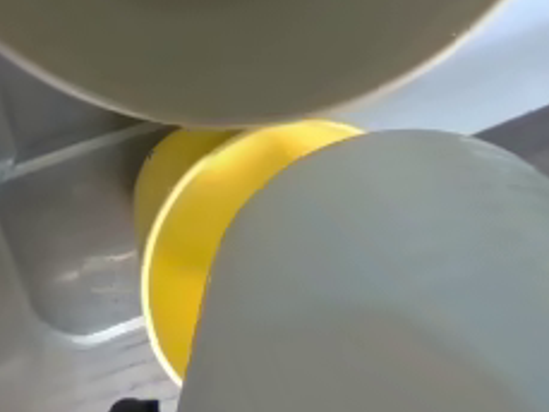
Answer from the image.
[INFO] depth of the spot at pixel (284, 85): 18.5 centimetres
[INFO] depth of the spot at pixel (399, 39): 19.1 centimetres
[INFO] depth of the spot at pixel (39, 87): 24.8 centimetres
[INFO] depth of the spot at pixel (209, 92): 18.0 centimetres
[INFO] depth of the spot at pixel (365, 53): 19.1 centimetres
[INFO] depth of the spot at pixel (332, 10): 20.6 centimetres
